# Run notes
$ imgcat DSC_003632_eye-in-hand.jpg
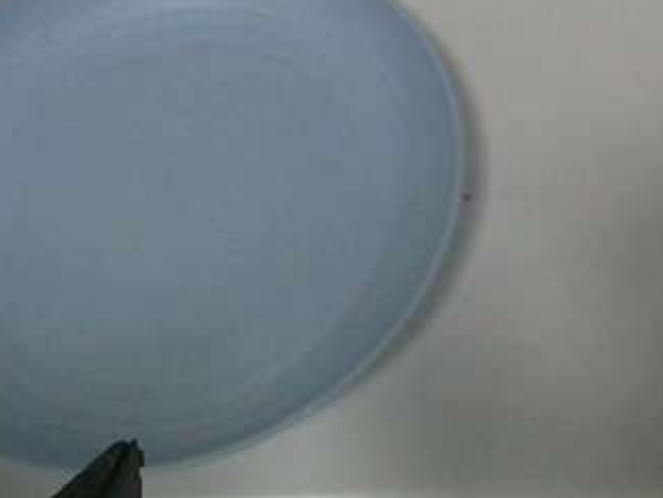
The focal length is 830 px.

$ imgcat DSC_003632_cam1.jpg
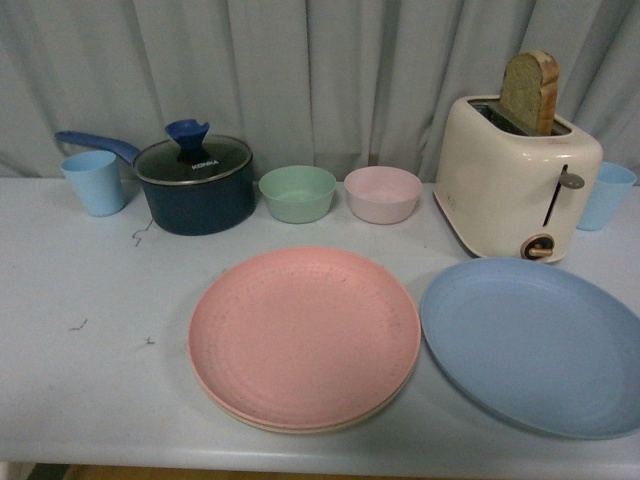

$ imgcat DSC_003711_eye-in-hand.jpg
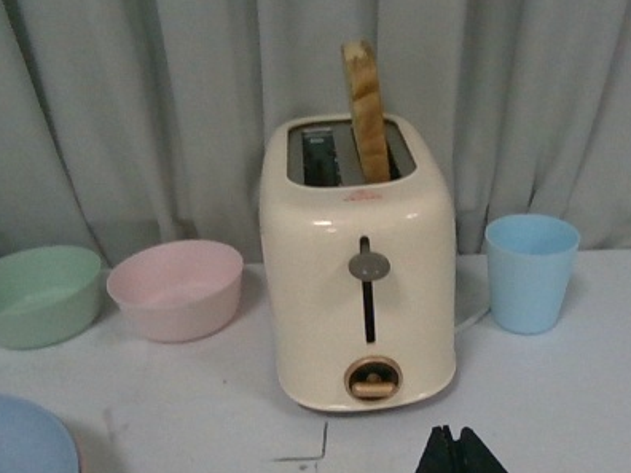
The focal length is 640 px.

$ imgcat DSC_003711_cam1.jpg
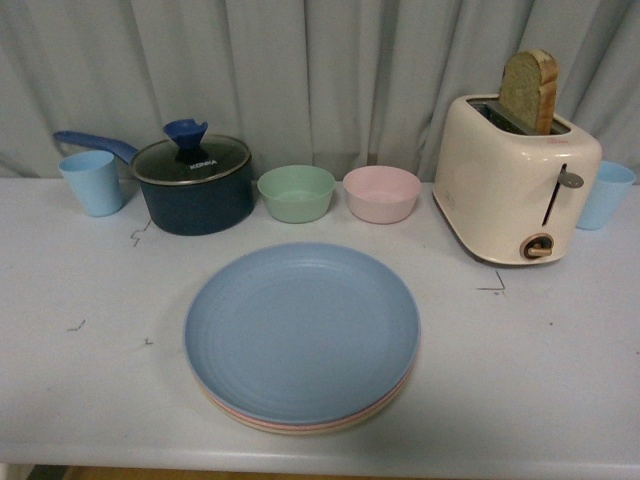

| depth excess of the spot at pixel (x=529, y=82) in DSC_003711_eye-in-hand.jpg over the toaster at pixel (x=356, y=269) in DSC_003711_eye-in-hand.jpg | 171 millimetres |
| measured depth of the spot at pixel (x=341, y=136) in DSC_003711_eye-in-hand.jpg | 522 millimetres |
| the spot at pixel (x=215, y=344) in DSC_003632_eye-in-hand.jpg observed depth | 293 millimetres |
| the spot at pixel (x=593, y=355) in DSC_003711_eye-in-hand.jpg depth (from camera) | 489 millimetres |
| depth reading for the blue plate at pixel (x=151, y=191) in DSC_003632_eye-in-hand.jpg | 330 millimetres |
